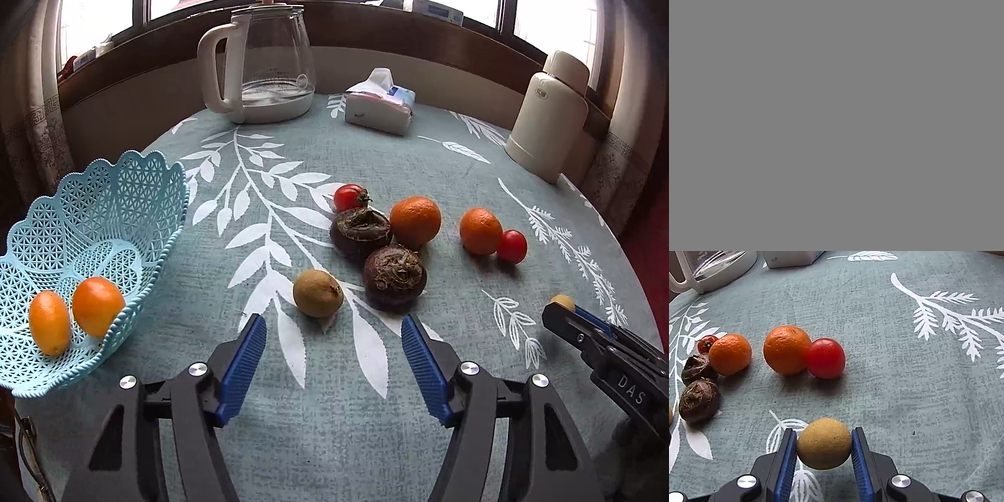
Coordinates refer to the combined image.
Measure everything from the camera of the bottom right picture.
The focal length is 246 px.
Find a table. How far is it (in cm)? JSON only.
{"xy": [945, 389], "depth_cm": 14.3}
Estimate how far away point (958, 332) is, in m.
0.170
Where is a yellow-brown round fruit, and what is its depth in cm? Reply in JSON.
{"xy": [824, 444], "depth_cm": 11.0}
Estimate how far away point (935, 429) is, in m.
0.129
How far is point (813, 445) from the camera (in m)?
0.110
